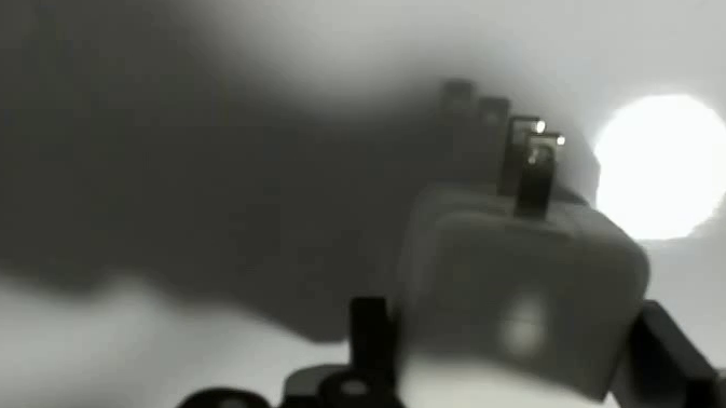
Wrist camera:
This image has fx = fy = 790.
How far is the surface at (255,269) from me, looking through this camera, in metres? Use a full sentence.
The depth of the surface at (255,269) is 0.173 m.
Give the depth of the whitish-grey plug block at (523,311) relative to the camera. [metres] Use a full sentence.
The whitish-grey plug block at (523,311) is at a depth of 0.149 m.
camera to the surface at (563,133) distance pls
[metres] Use a full sentence.
In this image, the depth of the surface at (563,133) is roughly 0.171 m.
distance from camera to the surface at (662,67), in metres? Use a full sentence.
From the viewpoint of this photo, the surface at (662,67) is 0.169 m away.
